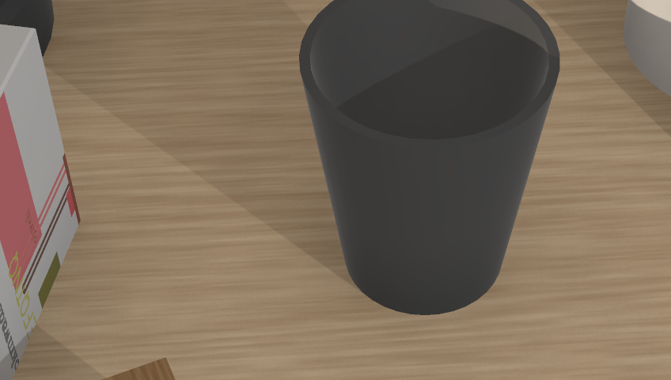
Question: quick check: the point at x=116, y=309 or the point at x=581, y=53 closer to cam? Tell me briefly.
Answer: The point at x=116, y=309, it seems.

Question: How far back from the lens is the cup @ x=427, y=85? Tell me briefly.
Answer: Estimated at 17.1 inches.

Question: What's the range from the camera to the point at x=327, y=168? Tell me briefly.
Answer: Around 15.9 inches.

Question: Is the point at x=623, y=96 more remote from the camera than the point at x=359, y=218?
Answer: Yes.

